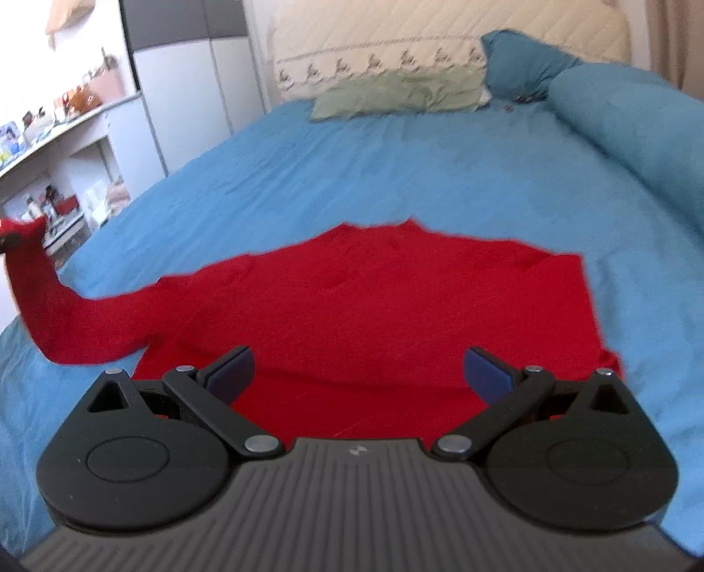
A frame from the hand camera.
I need the actual distance from the spot at pixel column 438, row 20 to the spot at pixel column 372, row 324, not the on-screen one. Use centimetres. Round it. Return JSON.
Answer: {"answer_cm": 142}
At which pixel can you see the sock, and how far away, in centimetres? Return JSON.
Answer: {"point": null, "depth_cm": null}
Can you see the bedspread? Return JSON.
Answer: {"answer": true}
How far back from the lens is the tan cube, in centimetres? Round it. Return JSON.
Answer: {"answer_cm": null}
Locate the pale green pillow and estimate the distance from the camera (centimetres). Return JSON.
Answer: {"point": [396, 94], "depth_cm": 99}
Locate the quilted cream headboard and estimate the distance from the camera (centimetres). Return JSON.
Answer: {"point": [440, 34], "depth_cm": 109}
Judging from the image, how far is the spot at pixel column 178, row 233 from the spot at pixel column 191, row 89, in centimetres? Round it. Return JSON.
Answer: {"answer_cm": 91}
